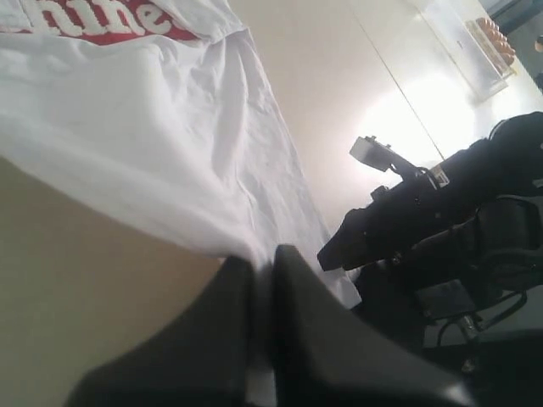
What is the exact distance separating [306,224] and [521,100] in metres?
1.27

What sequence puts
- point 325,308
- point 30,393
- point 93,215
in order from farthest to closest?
point 93,215
point 30,393
point 325,308

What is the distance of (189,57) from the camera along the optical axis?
469 mm

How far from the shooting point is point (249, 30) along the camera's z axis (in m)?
0.56

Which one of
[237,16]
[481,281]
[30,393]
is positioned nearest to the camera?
[30,393]

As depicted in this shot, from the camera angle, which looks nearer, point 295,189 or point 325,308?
point 325,308

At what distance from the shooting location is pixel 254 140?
0.48 meters

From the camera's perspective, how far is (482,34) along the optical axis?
140.3cm

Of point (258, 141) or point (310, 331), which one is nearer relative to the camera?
point (310, 331)

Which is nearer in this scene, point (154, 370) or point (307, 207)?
point (154, 370)

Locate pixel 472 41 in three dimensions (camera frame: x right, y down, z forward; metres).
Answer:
(0.618, -0.436, 1.288)

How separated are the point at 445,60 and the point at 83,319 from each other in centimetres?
107.4

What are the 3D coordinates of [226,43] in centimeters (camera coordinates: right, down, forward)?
(-5.4, -17.8, 52.9)

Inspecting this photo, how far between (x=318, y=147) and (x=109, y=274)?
1.106 feet

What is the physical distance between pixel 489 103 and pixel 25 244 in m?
1.19

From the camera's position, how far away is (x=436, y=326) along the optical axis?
0.54 m

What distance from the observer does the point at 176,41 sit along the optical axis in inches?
18.68

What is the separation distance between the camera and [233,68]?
0.51 meters

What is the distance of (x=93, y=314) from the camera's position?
308 mm

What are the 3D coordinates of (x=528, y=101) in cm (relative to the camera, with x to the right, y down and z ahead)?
(88.8, -28.7, 145.1)

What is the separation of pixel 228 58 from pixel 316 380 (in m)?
0.50

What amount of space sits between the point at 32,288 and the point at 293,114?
38.2 centimetres

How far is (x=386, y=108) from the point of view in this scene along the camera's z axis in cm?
75.9
